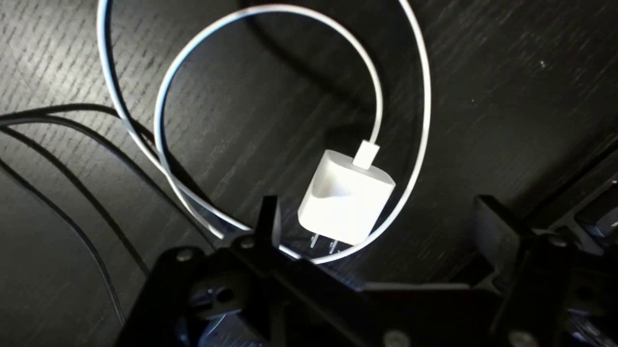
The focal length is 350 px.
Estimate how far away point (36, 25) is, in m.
0.179
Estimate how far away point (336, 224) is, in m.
0.195
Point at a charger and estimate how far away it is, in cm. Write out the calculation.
Position in the image: (350, 188)
Edge pixels: (327, 236), (371, 143)
Apparent size = sqrt((371 - 327)^2 + (236 - 143)^2) = 103 px
Physical size ≈ 5.9 cm
Depth = focal length * physical size / apparent size = 350 * 5.9 / 103 = 20.0 cm
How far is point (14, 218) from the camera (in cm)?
21.4
